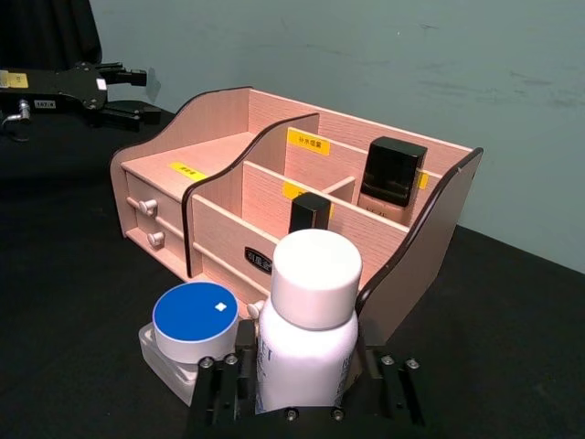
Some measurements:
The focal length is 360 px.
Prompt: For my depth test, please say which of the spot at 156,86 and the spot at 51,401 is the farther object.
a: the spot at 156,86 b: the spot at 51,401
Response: a

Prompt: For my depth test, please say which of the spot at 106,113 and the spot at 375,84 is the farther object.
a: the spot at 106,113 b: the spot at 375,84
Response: b

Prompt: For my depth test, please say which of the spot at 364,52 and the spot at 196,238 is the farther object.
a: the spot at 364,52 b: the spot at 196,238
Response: a

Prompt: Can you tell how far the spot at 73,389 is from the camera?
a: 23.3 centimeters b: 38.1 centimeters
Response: a

